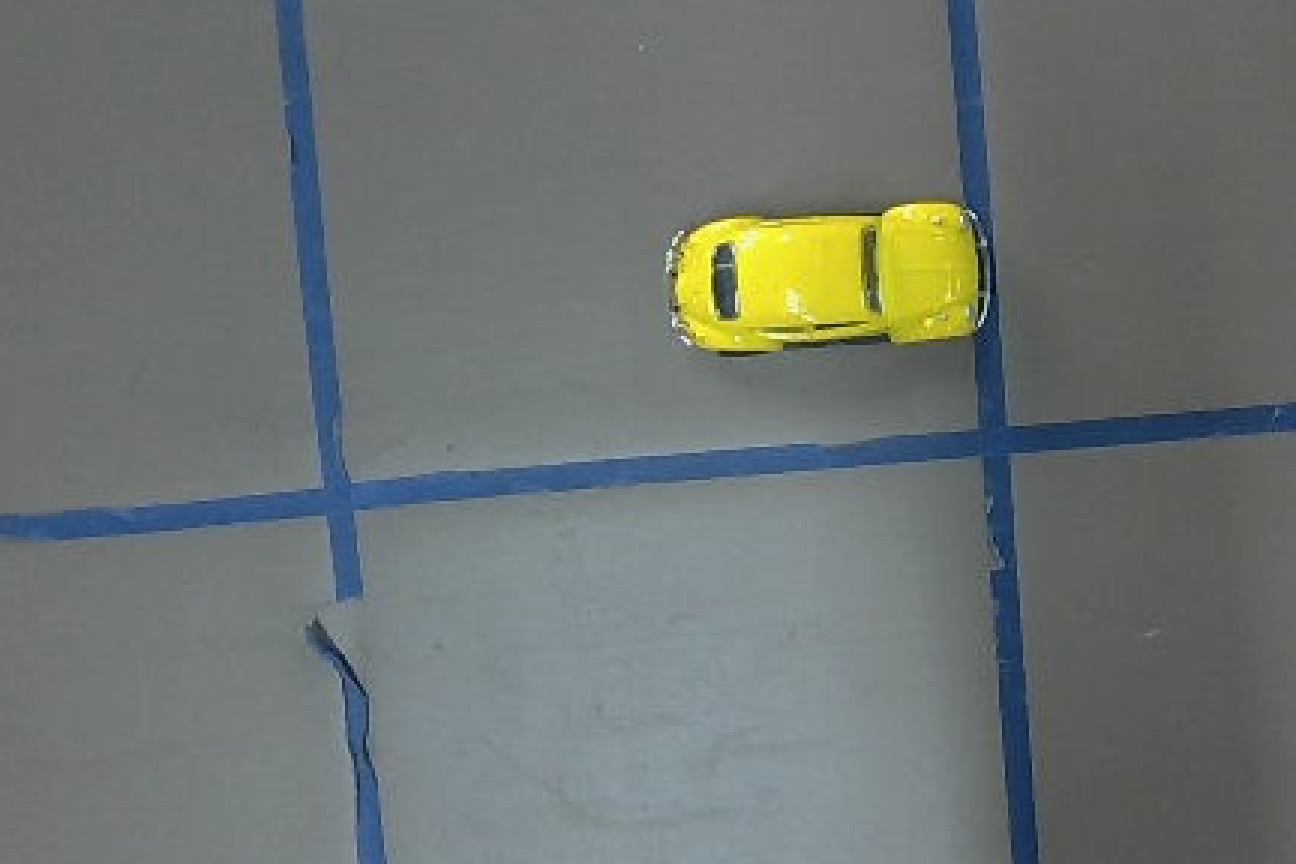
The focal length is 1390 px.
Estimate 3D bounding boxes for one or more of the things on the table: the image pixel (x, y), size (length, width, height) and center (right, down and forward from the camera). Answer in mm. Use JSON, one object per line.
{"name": "yellow toy car", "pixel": [901, 274], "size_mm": [107, 45, 43], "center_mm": [62, -52, 475]}

